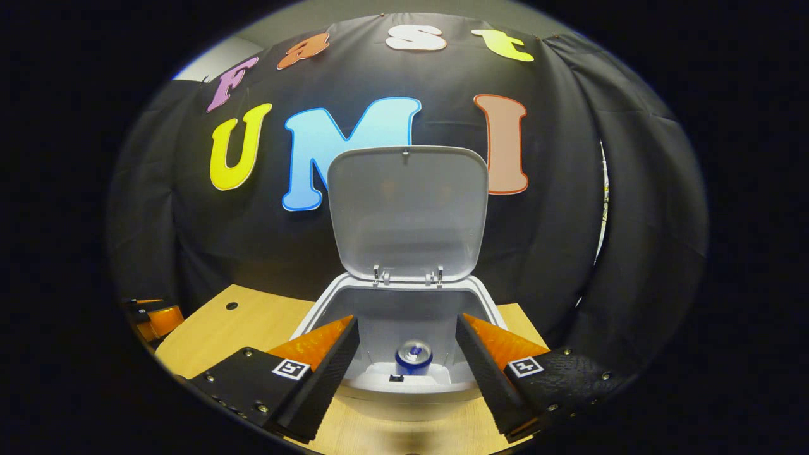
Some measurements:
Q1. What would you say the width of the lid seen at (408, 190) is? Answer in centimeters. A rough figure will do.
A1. 18 cm

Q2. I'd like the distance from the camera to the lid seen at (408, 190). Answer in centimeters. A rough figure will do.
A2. 21 cm

